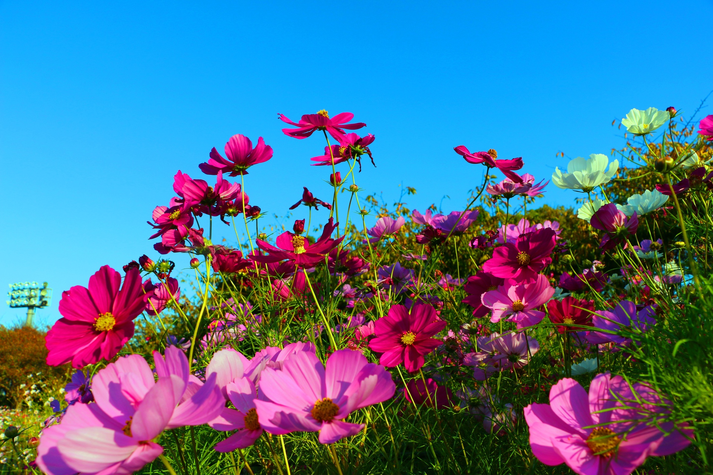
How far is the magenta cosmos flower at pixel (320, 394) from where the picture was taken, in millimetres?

~320 mm.

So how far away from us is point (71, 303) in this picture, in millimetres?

~372 mm.

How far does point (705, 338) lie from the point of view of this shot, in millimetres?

~330 mm.

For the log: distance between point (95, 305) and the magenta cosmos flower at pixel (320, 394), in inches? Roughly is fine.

~7 in.

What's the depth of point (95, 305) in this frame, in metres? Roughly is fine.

~0.38 m.

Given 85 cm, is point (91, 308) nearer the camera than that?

Yes.

